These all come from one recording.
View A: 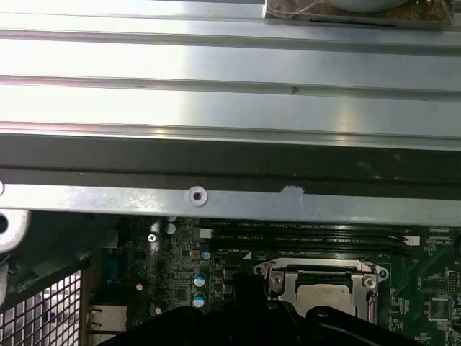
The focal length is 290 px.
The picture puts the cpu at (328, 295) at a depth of 21cm.
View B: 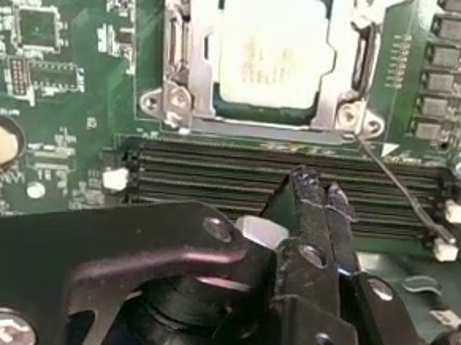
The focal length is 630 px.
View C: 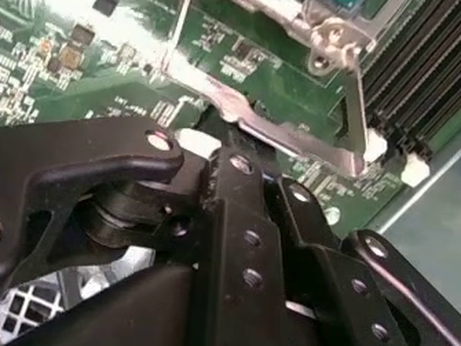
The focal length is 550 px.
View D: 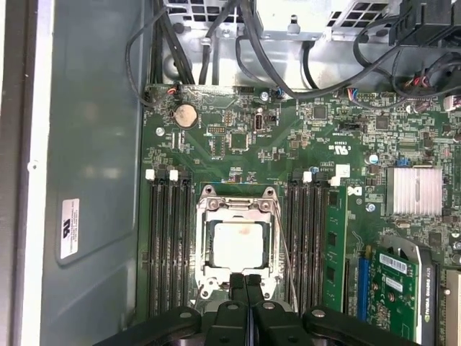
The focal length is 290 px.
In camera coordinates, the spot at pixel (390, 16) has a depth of 25cm.
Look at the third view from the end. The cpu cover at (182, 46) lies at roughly 25cm from the camera.
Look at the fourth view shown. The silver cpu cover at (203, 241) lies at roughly 26cm from the camera.
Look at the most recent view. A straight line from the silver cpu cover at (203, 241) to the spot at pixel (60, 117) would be 16cm long.
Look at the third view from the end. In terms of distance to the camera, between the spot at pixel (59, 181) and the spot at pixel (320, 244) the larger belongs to the spot at pixel (59, 181).
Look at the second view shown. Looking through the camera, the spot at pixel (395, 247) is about 29cm away.
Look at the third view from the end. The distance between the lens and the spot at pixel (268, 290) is 11cm.
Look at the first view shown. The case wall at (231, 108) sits 24cm from the camera.
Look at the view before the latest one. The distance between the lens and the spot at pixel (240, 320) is 7cm.
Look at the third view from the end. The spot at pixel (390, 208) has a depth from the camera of 28cm.
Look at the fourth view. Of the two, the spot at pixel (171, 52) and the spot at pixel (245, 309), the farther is the spot at pixel (171, 52).
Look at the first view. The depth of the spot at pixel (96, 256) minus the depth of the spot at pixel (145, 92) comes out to -5cm.
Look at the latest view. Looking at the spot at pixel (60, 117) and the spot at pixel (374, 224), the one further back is the spot at pixel (374, 224).
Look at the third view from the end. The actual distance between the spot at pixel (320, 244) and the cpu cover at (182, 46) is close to 14cm.
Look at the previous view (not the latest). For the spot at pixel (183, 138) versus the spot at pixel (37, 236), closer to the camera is the spot at pixel (37, 236).
